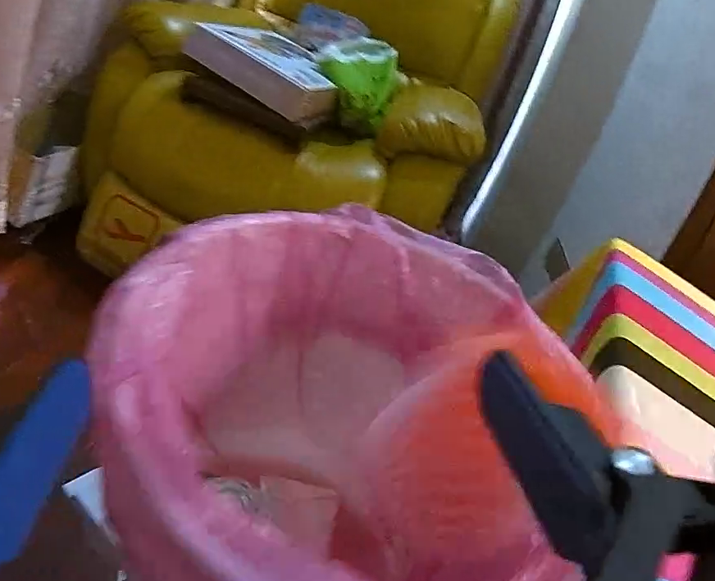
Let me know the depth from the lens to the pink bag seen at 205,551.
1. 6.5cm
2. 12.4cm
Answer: 2. 12.4cm
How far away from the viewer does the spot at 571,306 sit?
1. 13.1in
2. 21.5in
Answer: 2. 21.5in
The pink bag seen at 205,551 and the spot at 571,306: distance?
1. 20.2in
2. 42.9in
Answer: 1. 20.2in
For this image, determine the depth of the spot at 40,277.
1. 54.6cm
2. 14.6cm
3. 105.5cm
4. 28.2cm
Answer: 3. 105.5cm
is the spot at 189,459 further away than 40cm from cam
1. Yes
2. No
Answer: 2. No
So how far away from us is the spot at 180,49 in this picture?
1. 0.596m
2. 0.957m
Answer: 2. 0.957m
